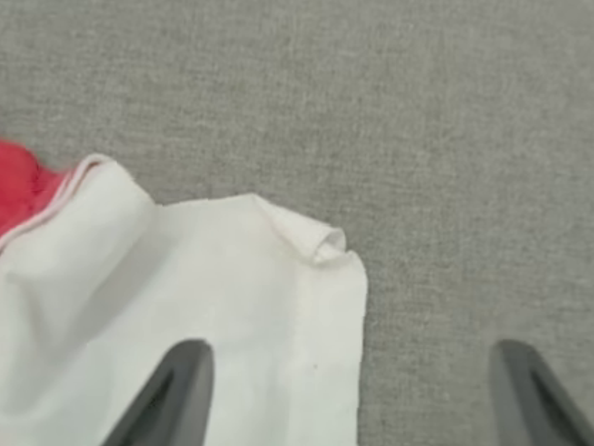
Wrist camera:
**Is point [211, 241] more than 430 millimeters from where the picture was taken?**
Nope.

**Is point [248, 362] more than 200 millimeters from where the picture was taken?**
Nope.

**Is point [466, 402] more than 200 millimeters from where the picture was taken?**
Nope.

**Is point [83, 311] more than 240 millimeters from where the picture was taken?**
Nope.

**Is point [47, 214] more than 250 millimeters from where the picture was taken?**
Nope.

